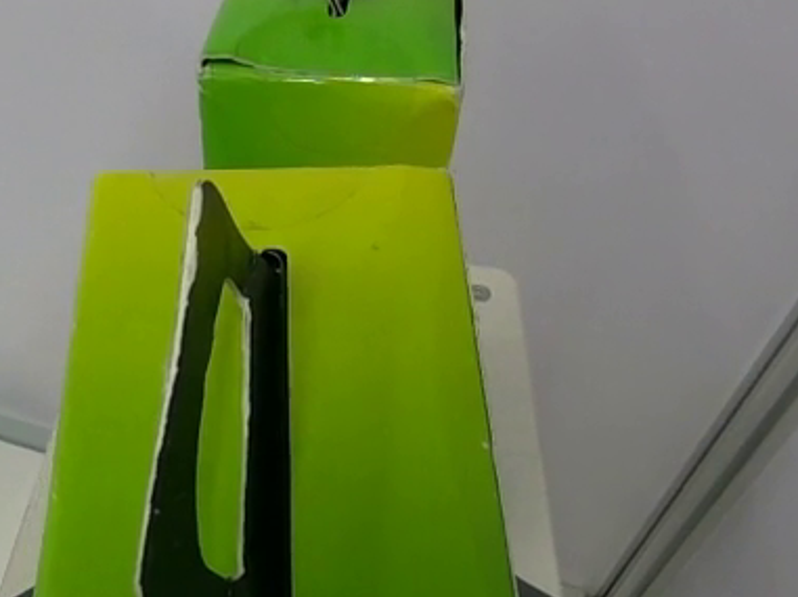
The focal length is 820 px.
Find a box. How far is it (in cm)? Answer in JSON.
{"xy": [306, 86], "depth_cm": 15.7}
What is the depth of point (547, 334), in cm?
51.3
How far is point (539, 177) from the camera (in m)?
0.439
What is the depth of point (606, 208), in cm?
44.0
